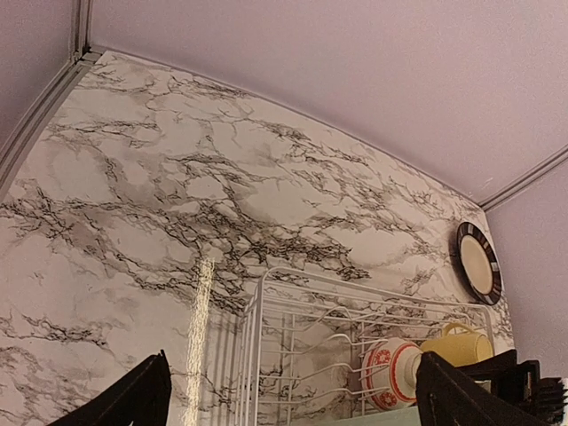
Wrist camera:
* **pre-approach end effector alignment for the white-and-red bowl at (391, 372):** 126 millimeters to the right and 223 millimeters down
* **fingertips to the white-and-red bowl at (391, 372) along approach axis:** 155 millimeters
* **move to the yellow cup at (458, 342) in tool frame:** 239 millimeters to the right, 222 millimeters down and 190 millimeters forward
